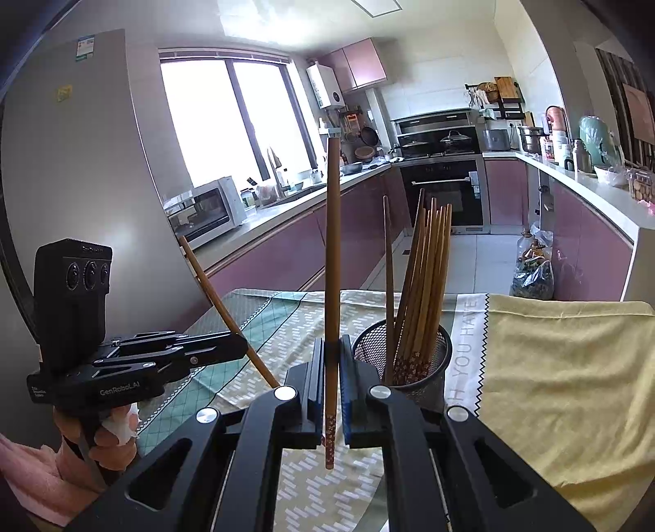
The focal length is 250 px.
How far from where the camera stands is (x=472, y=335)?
29.7 centimetres

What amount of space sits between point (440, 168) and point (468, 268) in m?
0.986

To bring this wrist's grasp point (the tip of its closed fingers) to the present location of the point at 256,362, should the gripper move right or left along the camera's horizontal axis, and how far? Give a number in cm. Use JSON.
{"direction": "left", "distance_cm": 5.5}

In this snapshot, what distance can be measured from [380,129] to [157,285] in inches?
110.46

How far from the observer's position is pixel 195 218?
95.4cm

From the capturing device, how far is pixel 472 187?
75.45 inches

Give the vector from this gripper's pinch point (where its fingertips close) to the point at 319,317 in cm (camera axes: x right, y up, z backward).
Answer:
(-1.8, -2.4, -31.1)

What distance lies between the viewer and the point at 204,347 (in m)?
0.151

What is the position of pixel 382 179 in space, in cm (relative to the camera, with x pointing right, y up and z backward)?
(49.8, 96.2, -216.2)

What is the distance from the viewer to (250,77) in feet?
5.262

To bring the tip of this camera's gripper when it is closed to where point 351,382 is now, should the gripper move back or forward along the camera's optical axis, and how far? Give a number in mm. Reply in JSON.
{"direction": "back", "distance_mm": 43}

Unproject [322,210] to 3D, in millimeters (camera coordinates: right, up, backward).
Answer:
(-36, 408, -1363)

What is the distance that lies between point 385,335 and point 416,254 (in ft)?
0.283

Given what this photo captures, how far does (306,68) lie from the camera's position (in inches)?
75.83

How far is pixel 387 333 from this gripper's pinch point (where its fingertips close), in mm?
117

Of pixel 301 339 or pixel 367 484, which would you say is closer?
pixel 367 484

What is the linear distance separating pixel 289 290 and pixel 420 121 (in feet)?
7.697

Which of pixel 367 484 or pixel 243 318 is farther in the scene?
pixel 243 318

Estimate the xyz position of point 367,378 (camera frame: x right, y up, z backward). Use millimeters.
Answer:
(14, -36, -90)

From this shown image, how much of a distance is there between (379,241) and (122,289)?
1875 mm

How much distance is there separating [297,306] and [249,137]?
1.780 meters

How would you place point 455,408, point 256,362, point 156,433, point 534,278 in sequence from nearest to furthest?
1. point 455,408
2. point 256,362
3. point 156,433
4. point 534,278

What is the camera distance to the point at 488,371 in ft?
0.792

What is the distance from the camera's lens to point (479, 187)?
1876 millimetres

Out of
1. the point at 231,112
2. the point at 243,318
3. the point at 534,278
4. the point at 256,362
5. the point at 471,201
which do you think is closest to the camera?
the point at 256,362

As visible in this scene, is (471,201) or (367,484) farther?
(471,201)

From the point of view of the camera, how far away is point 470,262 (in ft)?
5.826
